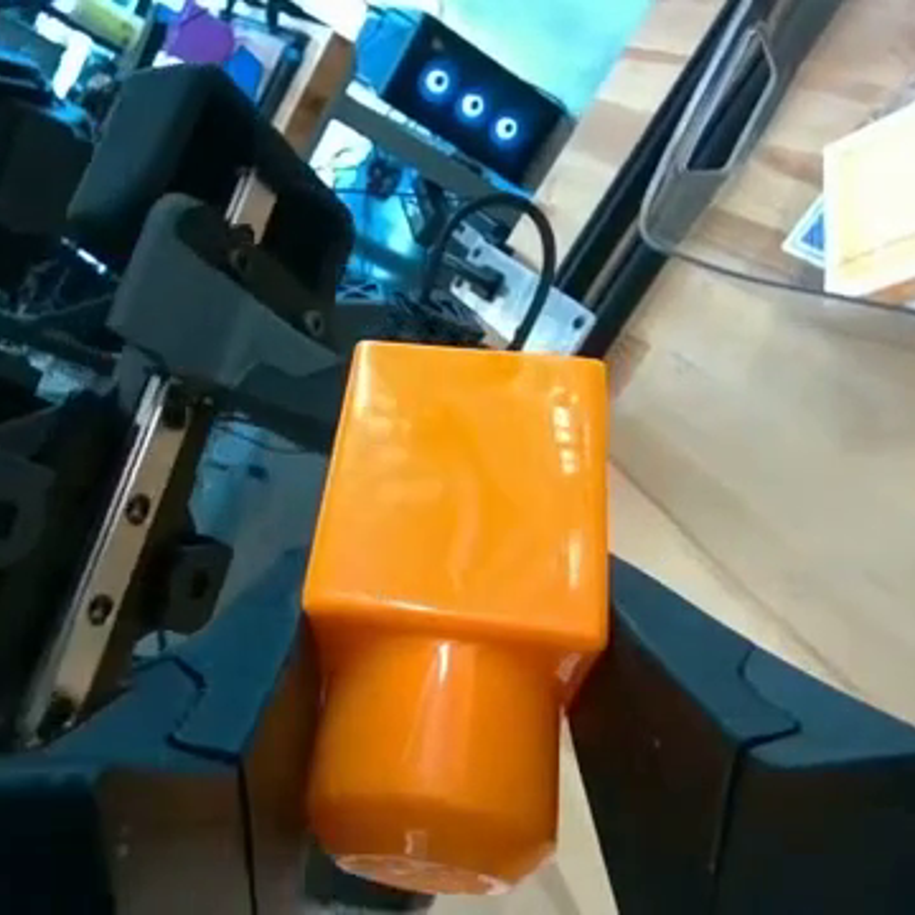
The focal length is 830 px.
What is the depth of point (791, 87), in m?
0.495
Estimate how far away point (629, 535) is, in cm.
49.1
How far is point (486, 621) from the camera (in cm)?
8.1
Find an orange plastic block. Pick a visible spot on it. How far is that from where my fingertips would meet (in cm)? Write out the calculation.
Where the fingertips would meet: pixel (452, 594), depth ≈ 10.9 cm
Orange plastic block: pixel (458, 560), depth ≈ 8.4 cm
Ahead = object depth - fingertip depth = 8.4 - 10.9 = -2.5 cm
Right of the fingertips ≈ -0.2 cm
Down from the fingertips ≈ -0.8 cm
Straight-line distance = √(ahead² + right² + down²) = √((-2.5)² + (-0.2)² + (-0.8)²) = 2.6 cm
